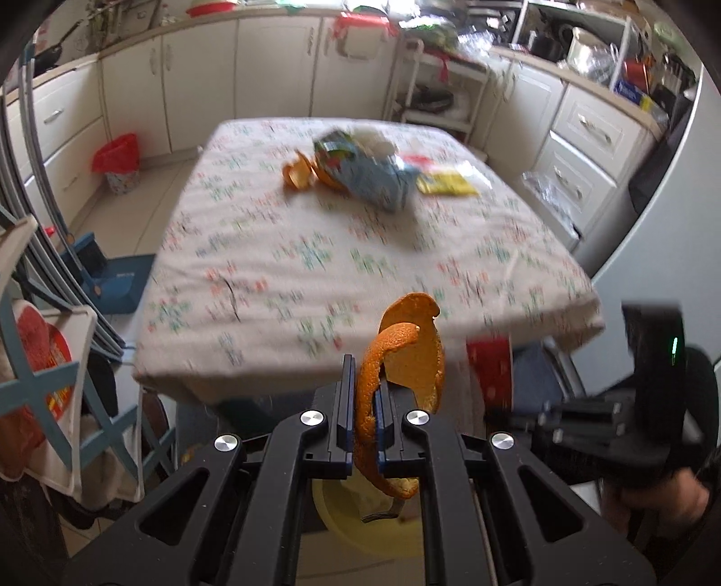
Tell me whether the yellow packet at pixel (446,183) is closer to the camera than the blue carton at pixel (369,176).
No.
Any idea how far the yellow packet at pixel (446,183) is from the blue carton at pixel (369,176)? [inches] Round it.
~6 in
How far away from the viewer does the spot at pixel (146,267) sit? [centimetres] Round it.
I'd say 69 cm.
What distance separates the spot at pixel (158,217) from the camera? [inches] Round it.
The spot at pixel (158,217) sits about 33 in away.
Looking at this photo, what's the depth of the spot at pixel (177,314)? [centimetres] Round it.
That's 17 cm.
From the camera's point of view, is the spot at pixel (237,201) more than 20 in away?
No.
